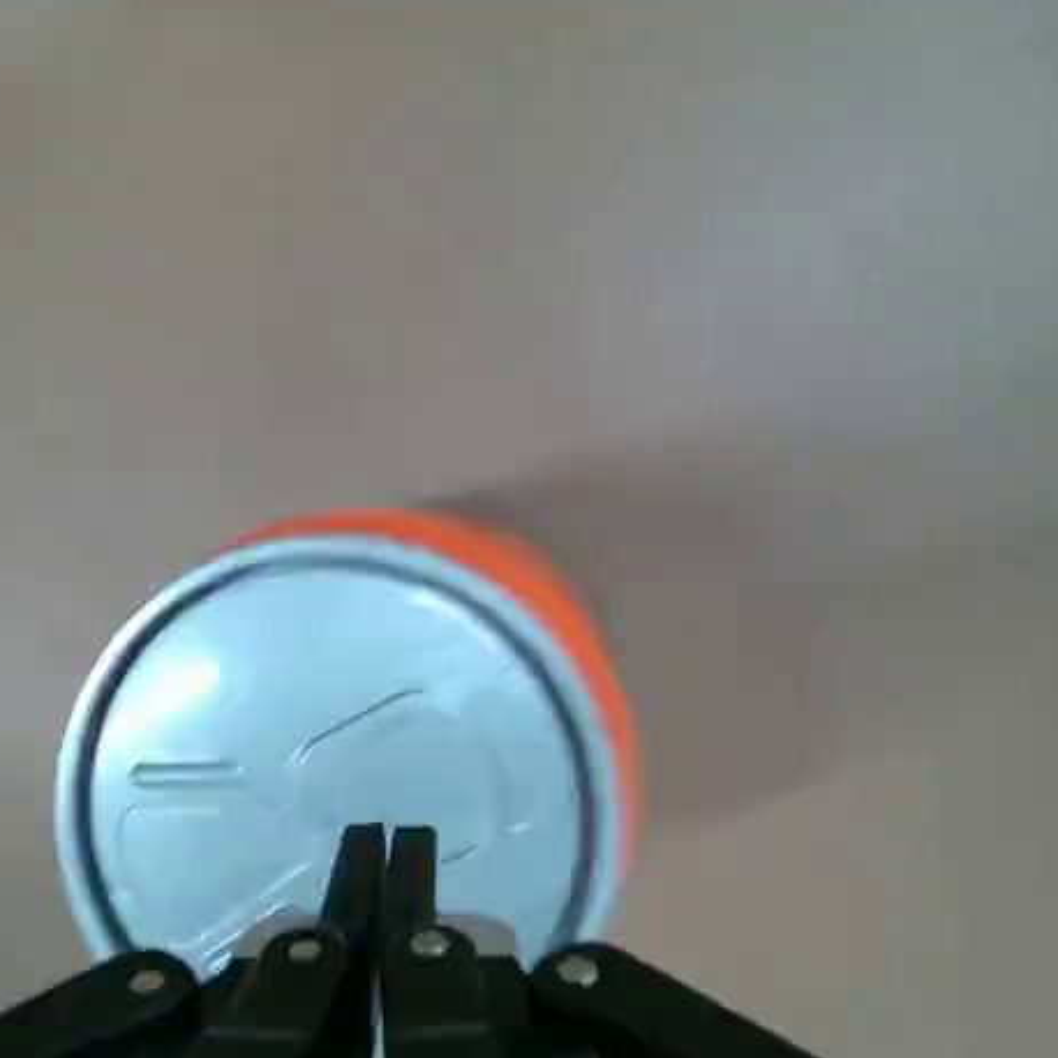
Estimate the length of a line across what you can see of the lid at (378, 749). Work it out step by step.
Actual span ≈ 15.9 cm
Edge pixels: (60, 763), (605, 740)
Span in pixels = √((605 - 60)² + (763 - 740)²) = 545 px
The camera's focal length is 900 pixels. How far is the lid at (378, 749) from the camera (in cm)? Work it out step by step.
Depth = focal length × actual span / span in pixels = 900 × 15.9 / 545 = 26.3 cm
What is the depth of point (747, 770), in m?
0.439
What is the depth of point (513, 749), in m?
0.244
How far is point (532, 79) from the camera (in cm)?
44.0
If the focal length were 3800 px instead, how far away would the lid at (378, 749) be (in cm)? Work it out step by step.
Depth = focal length × actual span / span in pixels = 3800 × 15.9 / 545 = 110.9 cm
